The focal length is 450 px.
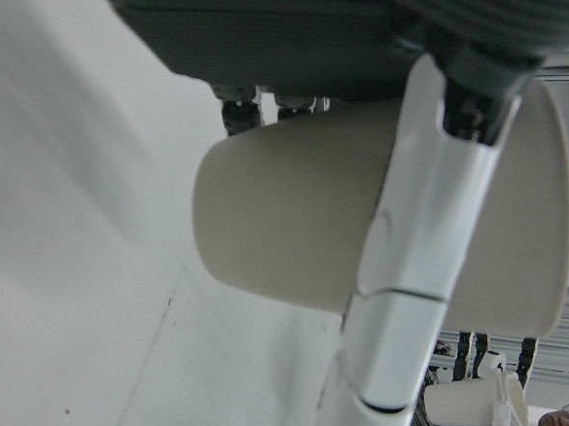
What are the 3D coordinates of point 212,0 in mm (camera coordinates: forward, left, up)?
(71, 11, 33)

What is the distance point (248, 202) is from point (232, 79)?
3.7cm

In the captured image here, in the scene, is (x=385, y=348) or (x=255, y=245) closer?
(x=385, y=348)

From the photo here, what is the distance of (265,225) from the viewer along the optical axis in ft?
0.394

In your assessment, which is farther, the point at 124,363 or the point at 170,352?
the point at 170,352

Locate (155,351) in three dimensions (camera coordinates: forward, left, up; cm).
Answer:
(38.7, 11.0, -11.8)

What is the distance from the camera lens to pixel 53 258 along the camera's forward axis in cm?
27.4

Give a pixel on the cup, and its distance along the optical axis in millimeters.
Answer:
(291, 211), 115 millimeters

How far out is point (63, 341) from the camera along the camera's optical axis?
0.942 feet

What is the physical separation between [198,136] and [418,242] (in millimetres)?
382

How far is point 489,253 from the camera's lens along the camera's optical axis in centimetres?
9.7

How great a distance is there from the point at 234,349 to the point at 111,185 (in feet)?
1.014

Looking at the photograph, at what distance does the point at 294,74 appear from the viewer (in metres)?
0.092

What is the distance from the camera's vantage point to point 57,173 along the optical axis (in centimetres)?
27.3

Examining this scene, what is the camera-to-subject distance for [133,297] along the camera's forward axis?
354 millimetres

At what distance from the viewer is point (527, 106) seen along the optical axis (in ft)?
0.316

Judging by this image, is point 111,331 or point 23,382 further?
point 111,331
